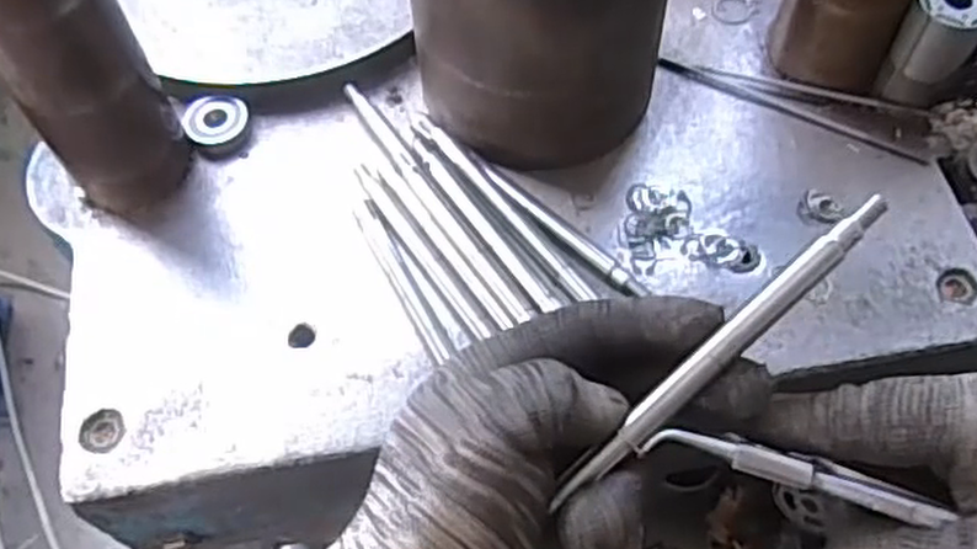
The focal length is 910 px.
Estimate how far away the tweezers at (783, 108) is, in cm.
50.6
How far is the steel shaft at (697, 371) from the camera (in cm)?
30.7
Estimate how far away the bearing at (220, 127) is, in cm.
51.2
